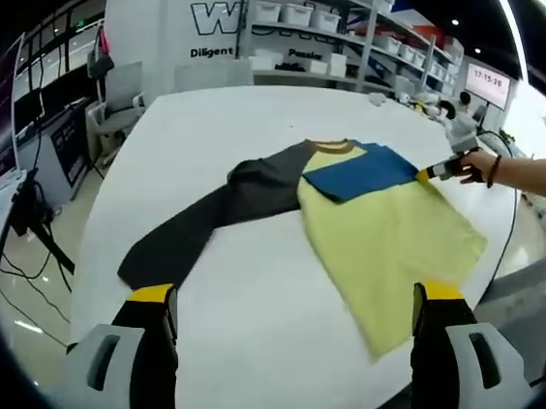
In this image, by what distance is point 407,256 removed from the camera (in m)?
0.249

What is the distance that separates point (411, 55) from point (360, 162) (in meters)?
3.387

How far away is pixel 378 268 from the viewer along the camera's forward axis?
9.34 inches

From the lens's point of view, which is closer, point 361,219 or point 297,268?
point 297,268

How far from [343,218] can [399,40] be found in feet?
13.052

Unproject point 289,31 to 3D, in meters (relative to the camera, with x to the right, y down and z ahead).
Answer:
(0.166, -2.275, 1.992)

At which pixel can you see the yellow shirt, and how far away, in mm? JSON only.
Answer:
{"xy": [392, 246], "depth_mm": 264}

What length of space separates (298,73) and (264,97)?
1492 mm

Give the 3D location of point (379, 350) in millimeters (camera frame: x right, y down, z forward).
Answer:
(111, 161, 158)

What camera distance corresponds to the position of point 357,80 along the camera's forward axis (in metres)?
2.146

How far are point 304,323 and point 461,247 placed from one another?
32.5cm

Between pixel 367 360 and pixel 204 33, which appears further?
pixel 204 33

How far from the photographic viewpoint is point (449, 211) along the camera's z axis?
1.072 feet

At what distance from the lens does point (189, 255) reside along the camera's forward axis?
9.37 inches

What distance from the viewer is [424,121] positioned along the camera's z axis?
0.912 metres

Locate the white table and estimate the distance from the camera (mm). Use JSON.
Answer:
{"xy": [218, 119], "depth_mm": 564}

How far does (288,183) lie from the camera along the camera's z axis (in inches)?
13.69

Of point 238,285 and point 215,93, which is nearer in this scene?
point 238,285

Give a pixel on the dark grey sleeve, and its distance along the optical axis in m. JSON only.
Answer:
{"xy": [208, 220], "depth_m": 0.277}

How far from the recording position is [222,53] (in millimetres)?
1966
